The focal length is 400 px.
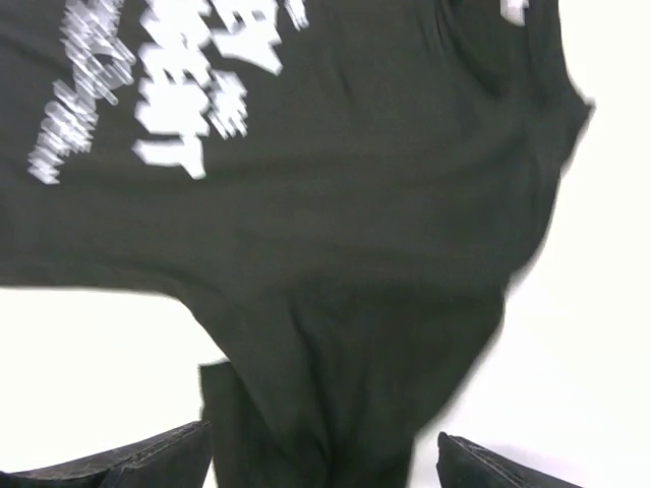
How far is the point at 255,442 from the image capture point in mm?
212

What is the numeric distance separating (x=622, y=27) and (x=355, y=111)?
15.2cm

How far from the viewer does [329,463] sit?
0.21 metres

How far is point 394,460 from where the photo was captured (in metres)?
0.21

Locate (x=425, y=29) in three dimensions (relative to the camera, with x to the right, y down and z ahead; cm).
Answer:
(5.9, -12.3, 22.9)

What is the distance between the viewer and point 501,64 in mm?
223

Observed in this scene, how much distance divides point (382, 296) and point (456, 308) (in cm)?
3.9

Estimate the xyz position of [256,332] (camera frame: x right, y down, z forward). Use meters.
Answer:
(-0.036, 0.049, 0.217)

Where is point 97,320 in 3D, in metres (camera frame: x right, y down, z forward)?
(-0.133, 0.046, 0.233)

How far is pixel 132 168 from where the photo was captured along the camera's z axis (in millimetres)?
239

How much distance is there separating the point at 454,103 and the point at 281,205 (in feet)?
0.37

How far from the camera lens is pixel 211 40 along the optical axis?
0.24m

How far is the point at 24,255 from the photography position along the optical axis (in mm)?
242

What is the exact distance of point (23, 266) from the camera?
0.24 metres

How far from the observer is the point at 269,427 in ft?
0.69

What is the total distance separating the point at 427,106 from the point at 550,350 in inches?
5.78

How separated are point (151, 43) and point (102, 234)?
12.2 centimetres

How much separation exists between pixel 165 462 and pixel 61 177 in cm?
21.7
